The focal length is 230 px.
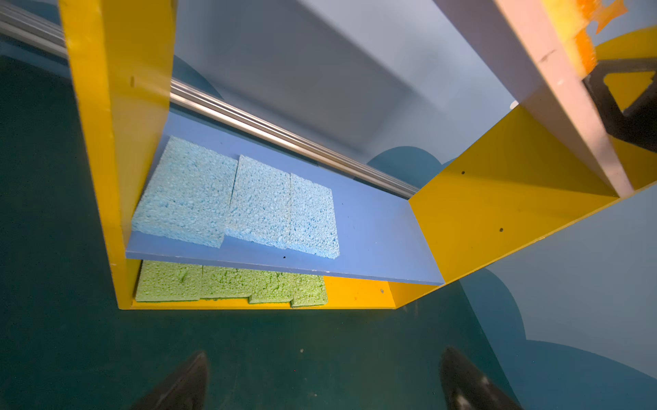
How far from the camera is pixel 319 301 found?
16.01 inches

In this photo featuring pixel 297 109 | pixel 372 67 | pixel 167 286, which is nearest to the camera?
pixel 167 286

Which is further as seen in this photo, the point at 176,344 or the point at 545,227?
the point at 545,227

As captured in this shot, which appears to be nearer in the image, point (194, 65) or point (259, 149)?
point (259, 149)

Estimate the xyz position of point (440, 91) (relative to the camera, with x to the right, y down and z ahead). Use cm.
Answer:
(28.1, -30.4, 55.4)

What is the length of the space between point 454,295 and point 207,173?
2.484ft

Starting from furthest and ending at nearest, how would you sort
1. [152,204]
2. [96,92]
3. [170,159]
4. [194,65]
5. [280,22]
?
[194,65], [280,22], [170,159], [152,204], [96,92]

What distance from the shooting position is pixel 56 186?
1.030ft

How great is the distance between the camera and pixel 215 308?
337mm

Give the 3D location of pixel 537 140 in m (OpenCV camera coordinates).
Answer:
(0.335, -0.127, 0.362)

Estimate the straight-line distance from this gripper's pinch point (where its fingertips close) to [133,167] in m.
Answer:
0.184

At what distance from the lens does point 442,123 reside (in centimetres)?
62.5

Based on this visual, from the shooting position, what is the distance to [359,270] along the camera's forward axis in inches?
13.17

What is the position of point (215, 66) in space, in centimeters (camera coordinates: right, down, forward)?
(-20.4, -28.0, 43.1)

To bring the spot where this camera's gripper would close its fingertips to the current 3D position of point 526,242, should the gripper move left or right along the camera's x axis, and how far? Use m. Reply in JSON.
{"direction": "right", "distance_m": 0.311}

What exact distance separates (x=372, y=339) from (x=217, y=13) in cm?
60.7

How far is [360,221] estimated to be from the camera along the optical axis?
0.396 metres

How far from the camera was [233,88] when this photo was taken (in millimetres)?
467

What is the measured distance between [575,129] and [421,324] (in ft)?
1.572

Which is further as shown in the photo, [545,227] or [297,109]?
[297,109]

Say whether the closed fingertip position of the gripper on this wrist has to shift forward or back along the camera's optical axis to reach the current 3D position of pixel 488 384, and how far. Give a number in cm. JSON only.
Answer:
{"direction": "back", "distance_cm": 2.1}

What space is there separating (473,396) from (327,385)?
1.172 ft

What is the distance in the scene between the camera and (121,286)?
0.778 ft

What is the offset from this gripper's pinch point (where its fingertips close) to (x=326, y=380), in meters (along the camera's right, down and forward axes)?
(0.006, 0.182, 0.279)

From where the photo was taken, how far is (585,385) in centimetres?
55.6

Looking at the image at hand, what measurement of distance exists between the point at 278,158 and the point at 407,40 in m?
0.355

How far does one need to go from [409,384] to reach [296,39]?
2.141ft
